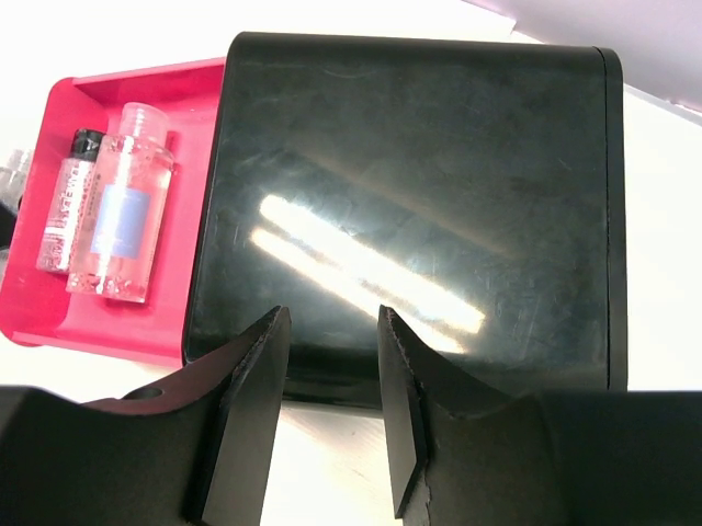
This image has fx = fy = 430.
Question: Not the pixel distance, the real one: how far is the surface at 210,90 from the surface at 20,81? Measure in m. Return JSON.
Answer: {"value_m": 0.309}

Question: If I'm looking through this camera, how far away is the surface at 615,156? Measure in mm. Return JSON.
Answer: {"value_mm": 189}

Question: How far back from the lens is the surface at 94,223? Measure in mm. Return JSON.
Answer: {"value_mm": 239}

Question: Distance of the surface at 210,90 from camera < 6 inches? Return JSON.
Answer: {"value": false}

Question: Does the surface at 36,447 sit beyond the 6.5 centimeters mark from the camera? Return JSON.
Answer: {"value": false}

